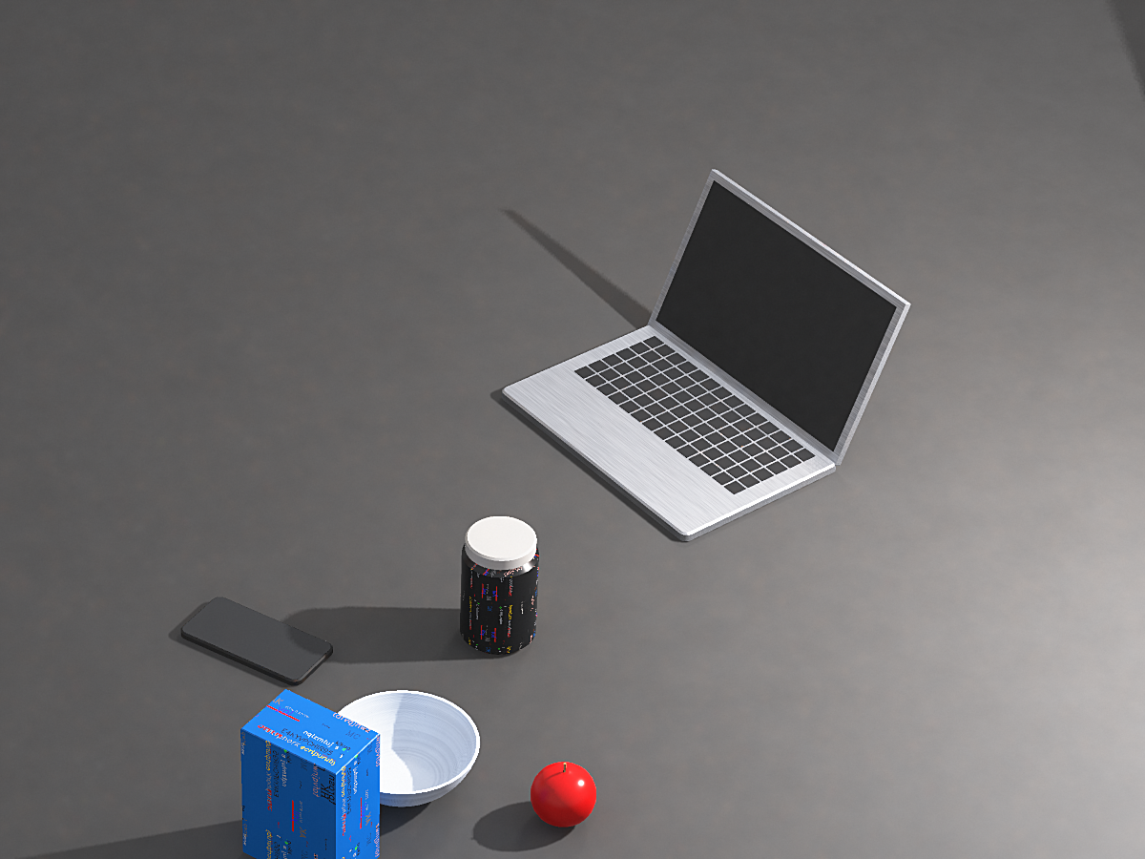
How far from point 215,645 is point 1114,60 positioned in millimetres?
1537

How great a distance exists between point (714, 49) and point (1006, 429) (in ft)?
2.659

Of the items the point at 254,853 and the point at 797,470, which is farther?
the point at 797,470

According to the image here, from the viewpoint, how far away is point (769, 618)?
3.705 m

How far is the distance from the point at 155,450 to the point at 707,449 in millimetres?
572

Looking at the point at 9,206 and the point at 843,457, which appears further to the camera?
the point at 9,206

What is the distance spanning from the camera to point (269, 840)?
337.8cm

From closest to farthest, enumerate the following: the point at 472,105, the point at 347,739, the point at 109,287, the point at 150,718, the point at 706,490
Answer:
the point at 347,739, the point at 150,718, the point at 706,490, the point at 109,287, the point at 472,105

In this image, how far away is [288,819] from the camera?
3.347 meters

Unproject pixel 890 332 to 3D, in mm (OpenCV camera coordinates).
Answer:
(326, -99, 3842)

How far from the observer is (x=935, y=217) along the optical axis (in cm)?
429.1

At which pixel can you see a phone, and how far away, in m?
(257, 640), 3.636 m

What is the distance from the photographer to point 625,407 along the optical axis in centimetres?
395.5

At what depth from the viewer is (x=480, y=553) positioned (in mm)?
3577

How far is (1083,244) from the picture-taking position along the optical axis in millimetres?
4256

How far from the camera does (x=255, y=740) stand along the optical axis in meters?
3.317

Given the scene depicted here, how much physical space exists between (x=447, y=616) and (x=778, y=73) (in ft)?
3.620

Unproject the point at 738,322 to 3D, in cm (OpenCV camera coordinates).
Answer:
(17.6, -11.4, 398.7)

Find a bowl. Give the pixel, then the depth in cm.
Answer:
(417, 743), 352.4 cm
